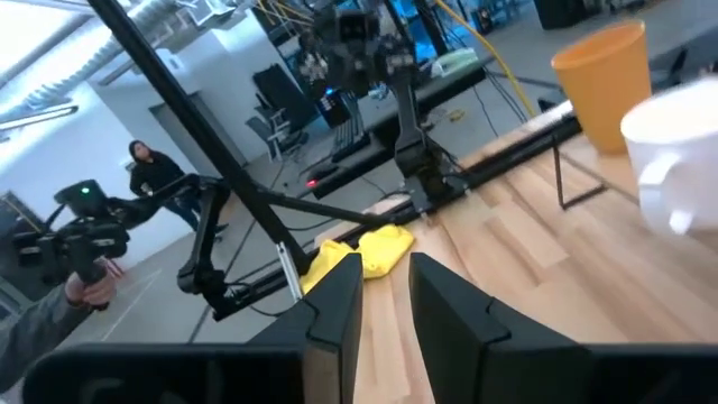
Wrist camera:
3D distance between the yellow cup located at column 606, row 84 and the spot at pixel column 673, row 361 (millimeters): 657
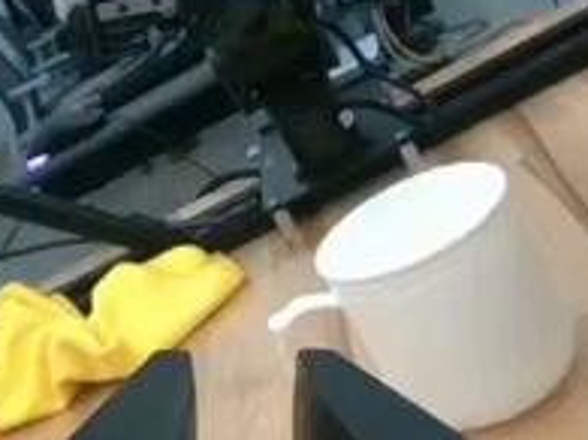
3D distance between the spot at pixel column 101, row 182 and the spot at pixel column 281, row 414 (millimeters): 738
